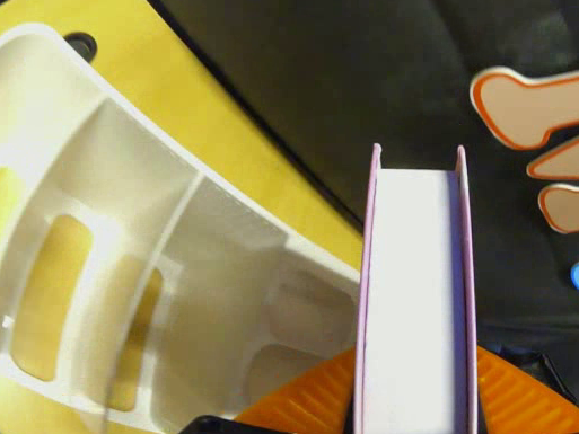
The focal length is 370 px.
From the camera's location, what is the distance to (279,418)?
93 mm

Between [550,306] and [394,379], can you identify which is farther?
[550,306]

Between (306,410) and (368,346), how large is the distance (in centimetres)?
3.2

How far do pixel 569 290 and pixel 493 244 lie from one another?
8.86 inches

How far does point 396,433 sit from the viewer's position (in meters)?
0.088

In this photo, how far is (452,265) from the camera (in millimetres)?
112

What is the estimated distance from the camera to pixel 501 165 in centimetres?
32.4

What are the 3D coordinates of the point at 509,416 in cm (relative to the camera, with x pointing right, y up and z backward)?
(5.4, -6.7, -7.4)

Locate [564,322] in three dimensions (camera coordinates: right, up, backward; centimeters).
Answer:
(56.4, -28.3, -58.1)

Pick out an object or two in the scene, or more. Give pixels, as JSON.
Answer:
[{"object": "white plastic slotted bookshelf", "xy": [73, 256]}]

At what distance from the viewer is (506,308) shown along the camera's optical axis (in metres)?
0.581

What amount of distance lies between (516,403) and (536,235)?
0.406 m

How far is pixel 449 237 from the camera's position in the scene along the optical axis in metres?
0.118

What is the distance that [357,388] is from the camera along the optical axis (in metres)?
0.097

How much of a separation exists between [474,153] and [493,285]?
319mm

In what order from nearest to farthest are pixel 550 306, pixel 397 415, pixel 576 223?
pixel 397 415, pixel 576 223, pixel 550 306

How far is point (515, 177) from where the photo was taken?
1.077 ft
